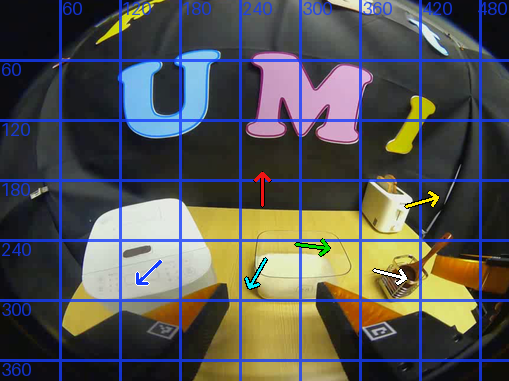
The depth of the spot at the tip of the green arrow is 43.7 cm.
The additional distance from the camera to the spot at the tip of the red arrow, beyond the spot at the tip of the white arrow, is 35.7 cm.
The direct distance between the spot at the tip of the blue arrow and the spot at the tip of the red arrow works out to 51.0 cm.
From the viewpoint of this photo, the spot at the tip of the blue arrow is 19.0 cm away.
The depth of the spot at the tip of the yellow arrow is 52.6 cm.
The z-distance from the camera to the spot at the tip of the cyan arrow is 39.3 cm.
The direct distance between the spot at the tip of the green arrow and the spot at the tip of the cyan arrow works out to 22.8 cm.
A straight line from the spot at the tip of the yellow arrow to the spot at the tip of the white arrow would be 55.7 cm long.
